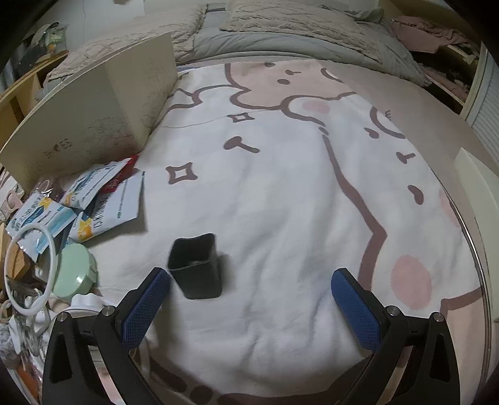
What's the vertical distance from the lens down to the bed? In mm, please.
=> 111 millimeters
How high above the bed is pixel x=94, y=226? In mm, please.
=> 15 millimeters
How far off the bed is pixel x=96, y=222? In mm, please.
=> 16 millimeters
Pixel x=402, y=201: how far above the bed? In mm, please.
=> 0 millimeters
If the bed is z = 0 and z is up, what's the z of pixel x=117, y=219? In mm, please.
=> 16 millimeters
